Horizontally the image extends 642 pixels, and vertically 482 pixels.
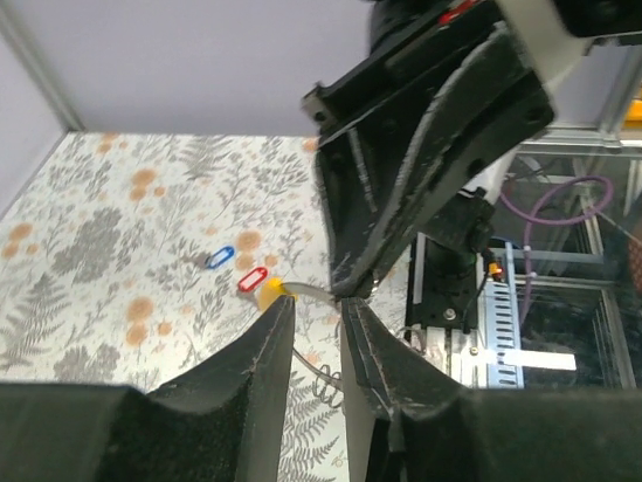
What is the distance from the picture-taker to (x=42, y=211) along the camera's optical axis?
796 mm

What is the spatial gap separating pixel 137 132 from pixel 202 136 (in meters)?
0.16

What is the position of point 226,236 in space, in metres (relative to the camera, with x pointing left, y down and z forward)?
(0.146, -0.006, 0.706)

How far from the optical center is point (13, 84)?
836mm

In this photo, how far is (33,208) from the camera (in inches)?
31.63

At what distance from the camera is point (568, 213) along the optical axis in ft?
2.23

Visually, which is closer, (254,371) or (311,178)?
(254,371)

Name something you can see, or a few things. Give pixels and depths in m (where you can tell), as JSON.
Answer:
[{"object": "blue tag", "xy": [220, 257], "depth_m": 0.679}, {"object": "oblong yellow plastic tag", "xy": [271, 294]}, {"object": "red tag", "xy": [252, 277], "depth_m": 0.649}]

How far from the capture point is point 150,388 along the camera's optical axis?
563 mm

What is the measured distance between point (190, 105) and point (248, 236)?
0.34 metres

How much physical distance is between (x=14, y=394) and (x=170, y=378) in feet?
1.92

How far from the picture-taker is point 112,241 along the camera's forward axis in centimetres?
72.8

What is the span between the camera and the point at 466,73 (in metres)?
0.18

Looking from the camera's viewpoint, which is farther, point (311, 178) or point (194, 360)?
point (311, 178)

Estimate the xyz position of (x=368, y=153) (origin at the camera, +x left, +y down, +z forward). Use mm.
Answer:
(-22, -40, 210)

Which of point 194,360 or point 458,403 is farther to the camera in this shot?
point 194,360

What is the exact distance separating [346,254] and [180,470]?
144mm

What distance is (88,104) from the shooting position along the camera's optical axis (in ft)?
3.05
